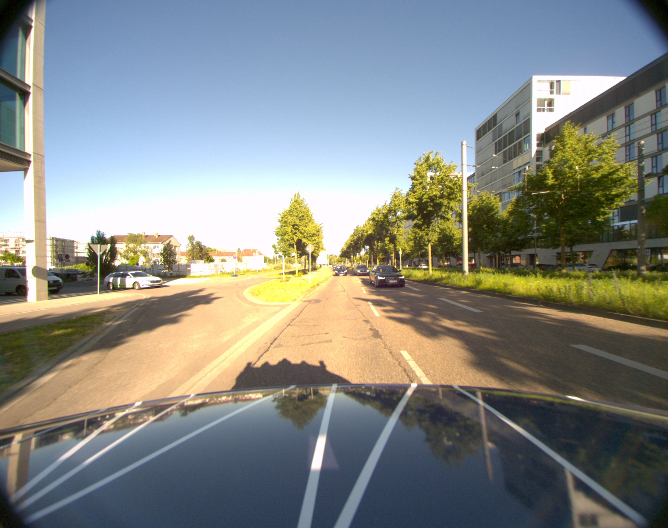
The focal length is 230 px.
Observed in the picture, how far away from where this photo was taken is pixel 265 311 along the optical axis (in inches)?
347

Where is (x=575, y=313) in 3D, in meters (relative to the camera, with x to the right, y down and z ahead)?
(6.81, 1.33, 6.65)

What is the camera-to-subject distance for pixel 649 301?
228 inches

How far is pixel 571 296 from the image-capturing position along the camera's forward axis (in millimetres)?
7167

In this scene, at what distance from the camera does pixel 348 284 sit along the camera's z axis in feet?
64.6

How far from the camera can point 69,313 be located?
944cm

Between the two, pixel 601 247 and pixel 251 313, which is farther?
pixel 601 247

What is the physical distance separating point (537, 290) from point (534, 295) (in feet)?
2.64

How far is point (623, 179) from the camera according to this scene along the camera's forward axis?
52.9 feet

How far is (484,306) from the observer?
8614mm

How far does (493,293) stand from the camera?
10.2m

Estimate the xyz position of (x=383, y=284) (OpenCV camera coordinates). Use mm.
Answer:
(3242, 1192, 15637)

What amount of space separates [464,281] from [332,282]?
11.4m

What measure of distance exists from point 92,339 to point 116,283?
17.4 metres

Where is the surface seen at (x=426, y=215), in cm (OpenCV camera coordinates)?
(721, -401, 1860)

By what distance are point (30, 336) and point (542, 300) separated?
15682mm

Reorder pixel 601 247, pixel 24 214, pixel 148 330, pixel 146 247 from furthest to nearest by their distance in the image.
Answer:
pixel 146 247 → pixel 601 247 → pixel 24 214 → pixel 148 330

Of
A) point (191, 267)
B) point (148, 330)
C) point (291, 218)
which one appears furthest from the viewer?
point (191, 267)

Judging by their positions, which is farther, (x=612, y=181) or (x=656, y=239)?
(x=656, y=239)

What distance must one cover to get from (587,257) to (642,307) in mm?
50553

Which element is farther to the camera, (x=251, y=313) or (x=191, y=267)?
(x=191, y=267)

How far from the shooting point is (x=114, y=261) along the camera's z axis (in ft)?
103

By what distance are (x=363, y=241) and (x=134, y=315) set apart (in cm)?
4227
